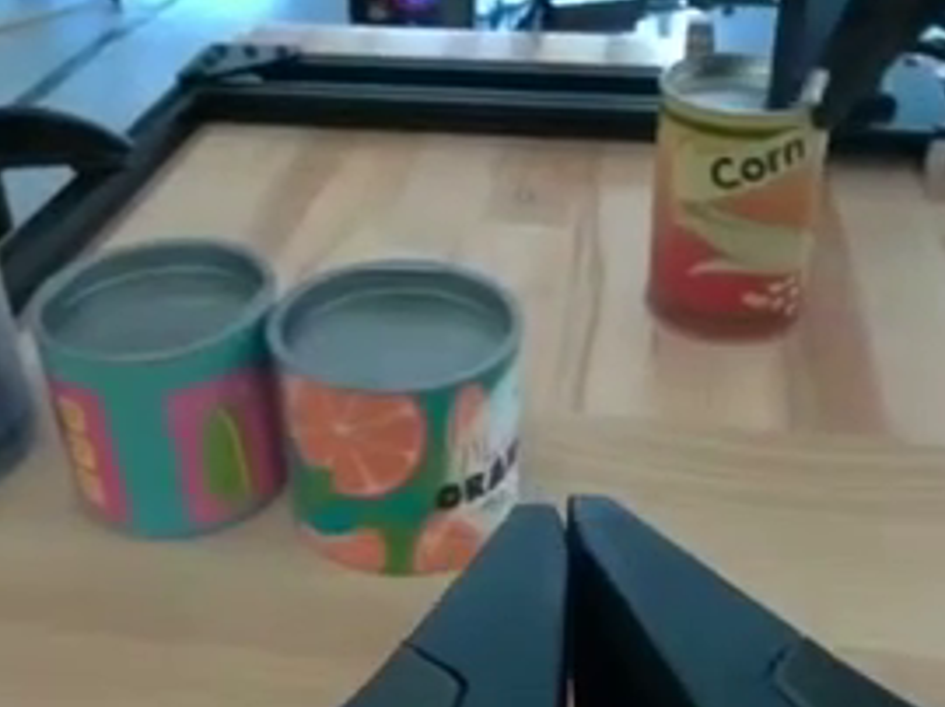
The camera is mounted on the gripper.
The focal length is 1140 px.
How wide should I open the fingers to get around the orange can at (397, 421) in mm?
57 mm.
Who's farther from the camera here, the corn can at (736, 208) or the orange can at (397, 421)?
The corn can.
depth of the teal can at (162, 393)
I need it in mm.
277 mm.
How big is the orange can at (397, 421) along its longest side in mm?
84 mm.
